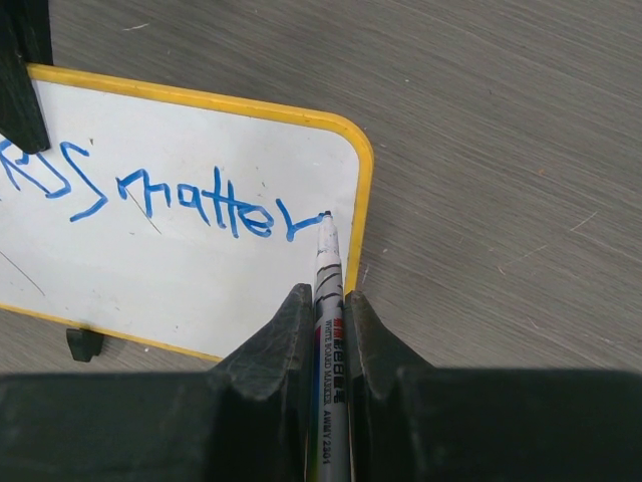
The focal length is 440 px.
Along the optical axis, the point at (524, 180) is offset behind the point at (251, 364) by 0.271 m.
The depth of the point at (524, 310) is 0.339 m.
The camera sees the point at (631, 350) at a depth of 0.327 m.
